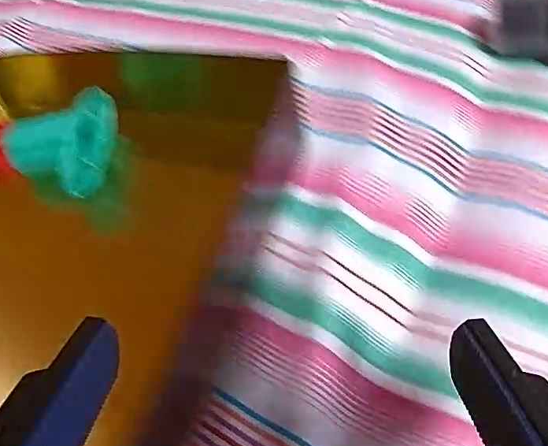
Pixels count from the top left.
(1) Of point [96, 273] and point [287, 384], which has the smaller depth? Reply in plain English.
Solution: Point [287, 384] is nearer.
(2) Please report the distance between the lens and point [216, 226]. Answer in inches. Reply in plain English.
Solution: Its depth is about 9.6in.
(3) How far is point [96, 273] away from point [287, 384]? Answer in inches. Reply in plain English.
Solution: 4.5in or so.
